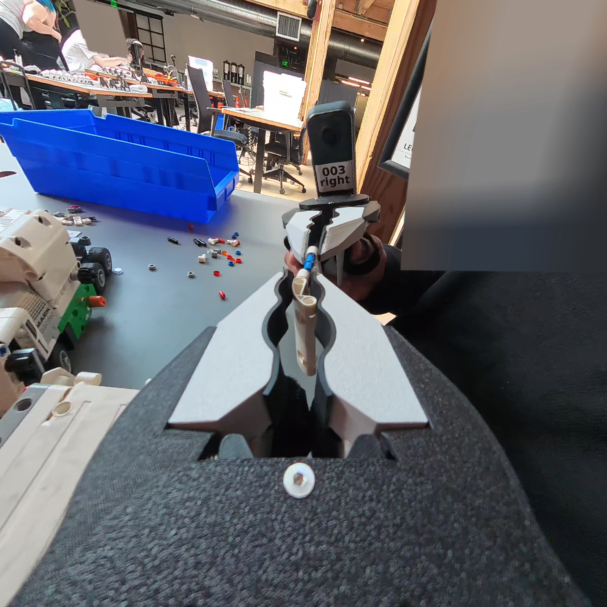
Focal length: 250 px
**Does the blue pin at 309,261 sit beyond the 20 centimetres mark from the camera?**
no

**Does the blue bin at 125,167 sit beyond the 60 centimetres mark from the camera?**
no

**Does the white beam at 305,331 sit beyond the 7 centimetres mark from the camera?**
yes

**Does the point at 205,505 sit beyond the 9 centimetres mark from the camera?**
no

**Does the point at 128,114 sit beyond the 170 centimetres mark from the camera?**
yes

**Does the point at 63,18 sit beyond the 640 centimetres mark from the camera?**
no

